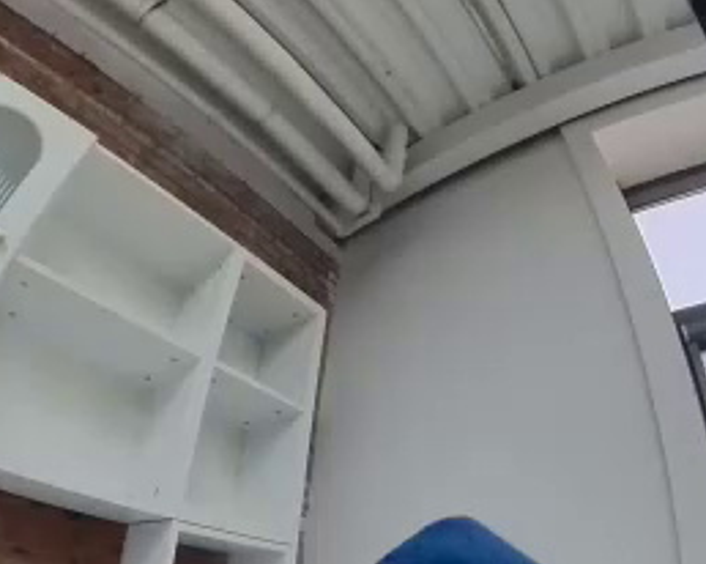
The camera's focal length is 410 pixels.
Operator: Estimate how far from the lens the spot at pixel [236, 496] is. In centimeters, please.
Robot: 95.0 centimeters.
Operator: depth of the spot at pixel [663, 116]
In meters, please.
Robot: Depth: 1.388 meters.
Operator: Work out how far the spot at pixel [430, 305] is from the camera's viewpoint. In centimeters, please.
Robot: Around 145.5 centimeters.
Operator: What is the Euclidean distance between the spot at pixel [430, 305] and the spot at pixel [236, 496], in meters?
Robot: approx 0.900 meters
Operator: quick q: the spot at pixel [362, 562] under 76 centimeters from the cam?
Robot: nope
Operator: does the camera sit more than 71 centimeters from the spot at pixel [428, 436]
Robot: yep
